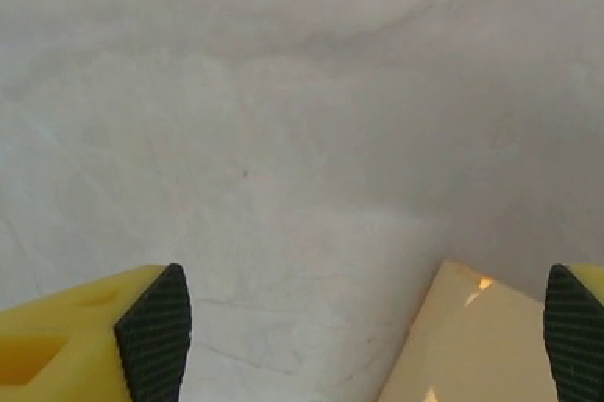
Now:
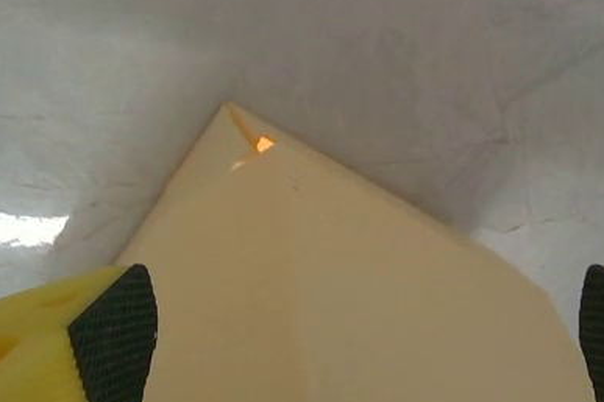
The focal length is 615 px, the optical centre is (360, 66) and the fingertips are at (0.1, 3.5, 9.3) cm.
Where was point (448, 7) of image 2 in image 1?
[590, 163]
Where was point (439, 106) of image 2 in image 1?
[600, 243]
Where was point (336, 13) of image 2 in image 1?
[510, 180]
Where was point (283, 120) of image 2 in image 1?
[485, 267]
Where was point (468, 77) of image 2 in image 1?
out of view
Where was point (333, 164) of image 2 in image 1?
[529, 296]
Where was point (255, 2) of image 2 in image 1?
[455, 181]
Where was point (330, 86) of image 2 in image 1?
[515, 236]
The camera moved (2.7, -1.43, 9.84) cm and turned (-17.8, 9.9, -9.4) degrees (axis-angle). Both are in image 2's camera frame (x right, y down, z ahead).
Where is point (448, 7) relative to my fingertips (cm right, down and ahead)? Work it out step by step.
Same point in image 1: (590, 163)
Lens distortion: small
Without the rotation = (590, 163) rotated by (17.8, -9.9, 9.4) degrees = (471, -3)
Parallax in x = 471 - 448 = 23 px
Pixels from centre = 471 - 360 = 111 px
Depth = (focal length * move right - pixels from centre * move ahead) / parallax = (615 * 2.7 - 111 * 9.84) / 23 = (1660.5 - 1092.24) / 23 = 568.26 / 23 = 24.7 cm
Right of the camera = (x - centre x) * depth / focal length = (448 - 360) * 24.7 / 615 = 3.5 cm
Down from the camera = (y - centre y) * depth / focal length = (7 - 66) * 24.7 / 615 = -2.4 cm
From the fingertips = (right, down, depth) - fingertips = (3.5, -2.4, 24.7) - (0.1, 3.5, 9.3) = (3.4, -5.9, 15.4) cm
Is that point where the fingertips would close? no
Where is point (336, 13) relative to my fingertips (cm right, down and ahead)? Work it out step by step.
Same point in image 1: (510, 180)
Lens distortion: small
Without the rotation = (510, 180) rotated by (17.8, -9.9, 9.4) degrees = (395, 1)
Parallax in x = 395 - 336 = 59 px
Pixels from centre = 395 - 360 = 35 px
Depth = (focal length * move right - pixels from centre * move ahead) / parallax = (615 * 2.7 - 35 * 9.84) / 59 = (1660.5 - 344.4) / 59 = 1316.1 / 59 = 22.3 cm
Right of the camera = (x - centre x) * depth / focal length = (336 - 360) * 22.3 / 615 = -0.9 cm
Down from the camera = (y - centre y) * depth / focal length = (13 - 66) * 22.3 / 615 = -1.9 cm
From the fingertips = (right, down, depth) - fingertips = (-0.9, -1.9, 22.3) - (0.1, 3.5, 9.3) = (-1.0, -5.4, 13.0) cm
Is that point where the fingertips would close? no
